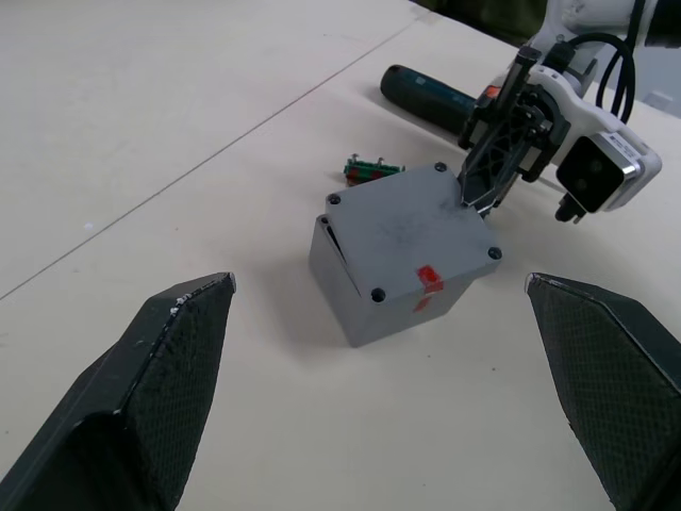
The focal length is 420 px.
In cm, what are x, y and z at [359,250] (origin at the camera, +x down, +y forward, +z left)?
(0.0, 22.6, -1.1)

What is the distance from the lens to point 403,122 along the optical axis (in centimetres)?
42.9

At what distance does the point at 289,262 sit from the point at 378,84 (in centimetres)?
27.2

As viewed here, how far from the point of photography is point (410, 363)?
0.843 ft

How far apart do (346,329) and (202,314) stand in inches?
7.22

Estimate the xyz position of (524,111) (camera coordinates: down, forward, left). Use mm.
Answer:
(-85, 255, -113)

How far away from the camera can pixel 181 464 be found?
2.76 inches

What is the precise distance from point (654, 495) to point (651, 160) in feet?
0.86

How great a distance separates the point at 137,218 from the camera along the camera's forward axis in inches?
11.15

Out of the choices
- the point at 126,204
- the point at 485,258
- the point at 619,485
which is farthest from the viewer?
the point at 126,204

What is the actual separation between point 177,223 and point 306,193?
0.10m

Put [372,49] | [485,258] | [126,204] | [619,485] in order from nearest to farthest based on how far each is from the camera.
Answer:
[619,485] < [485,258] < [126,204] < [372,49]

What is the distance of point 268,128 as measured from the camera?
1.232 feet

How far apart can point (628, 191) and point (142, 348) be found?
299 millimetres

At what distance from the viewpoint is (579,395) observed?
0.259ft

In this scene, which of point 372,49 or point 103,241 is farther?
point 372,49

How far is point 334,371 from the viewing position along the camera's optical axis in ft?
0.80

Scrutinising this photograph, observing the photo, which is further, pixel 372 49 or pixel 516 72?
pixel 372 49

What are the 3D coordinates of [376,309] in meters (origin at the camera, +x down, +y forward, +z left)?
(0.030, 0.215, -0.019)

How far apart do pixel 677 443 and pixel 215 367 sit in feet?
0.26

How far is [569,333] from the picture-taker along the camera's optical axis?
0.08 meters

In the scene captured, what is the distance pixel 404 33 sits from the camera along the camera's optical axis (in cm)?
57.0

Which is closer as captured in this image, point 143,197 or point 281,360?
point 281,360
